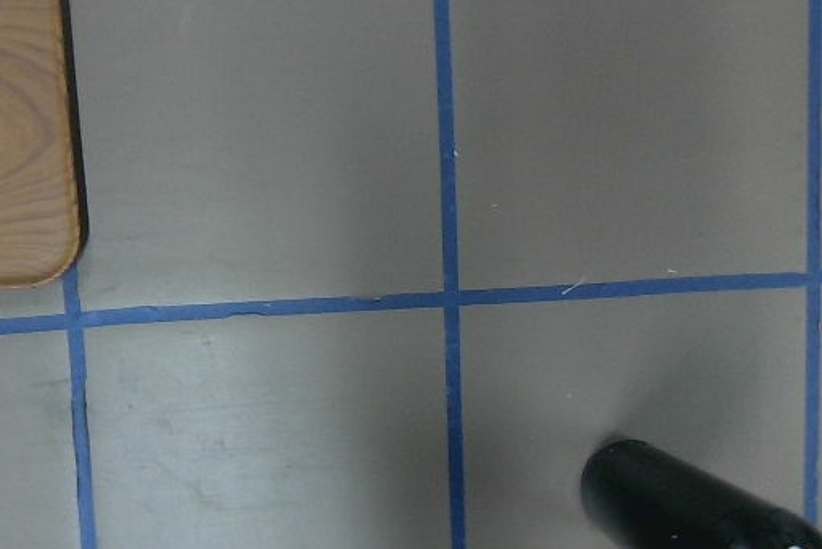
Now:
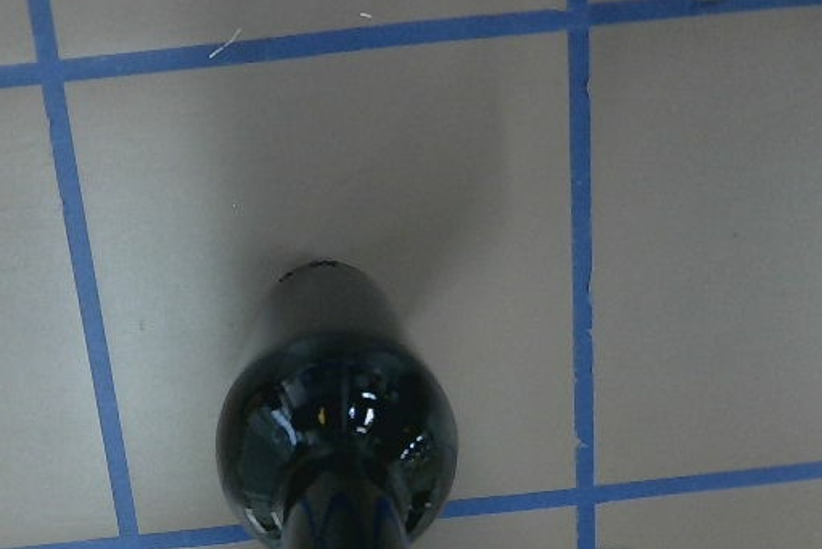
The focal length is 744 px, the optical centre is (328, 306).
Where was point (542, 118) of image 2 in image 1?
[787, 345]
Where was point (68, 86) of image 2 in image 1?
[462, 308]
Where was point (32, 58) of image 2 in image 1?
[440, 289]
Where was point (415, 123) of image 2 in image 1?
[700, 344]
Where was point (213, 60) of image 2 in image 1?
[565, 296]
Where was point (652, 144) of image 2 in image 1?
out of view
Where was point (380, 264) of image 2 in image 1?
[668, 443]
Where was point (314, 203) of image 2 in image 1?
[625, 397]
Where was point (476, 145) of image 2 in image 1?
[741, 362]
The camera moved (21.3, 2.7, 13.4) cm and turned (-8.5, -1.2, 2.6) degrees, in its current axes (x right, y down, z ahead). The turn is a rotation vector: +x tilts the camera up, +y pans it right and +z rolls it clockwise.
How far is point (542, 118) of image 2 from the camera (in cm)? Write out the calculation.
Match in image 1: (787, 345)
Lens distortion: small
Without the rotation = (787, 345) rotated by (8.5, 1.2, -2.6) degrees = (810, 212)
Disparity in x = 810 - 542 = 268 px
Pixels from centre = 810 - 328 = 482 px
Depth = (focal length * move right - pixels from centre * move ahead) / disparity = (744 * 21.3 - 482 * 13.4) / 268 = (15847.2 - 6458.8) / 268 = 9388.4 / 268 = 35.0 cm
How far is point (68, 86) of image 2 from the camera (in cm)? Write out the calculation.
Match in image 1: (462, 308)
Lens distortion: small
Without the rotation = (462, 308) rotated by (8.5, 1.2, -2.6) degrees = (477, 190)
Disparity in x = 477 - 68 = 409 px
Pixels from centre = 477 - 328 = 149 px
Depth = (focal length * move right - pixels from centre * move ahead) / disparity = (744 * 21.3 - 149 * 13.4) / 409 = (15847.2 - 1996.6) / 409 = 13850.6 / 409 = 33.9 cm
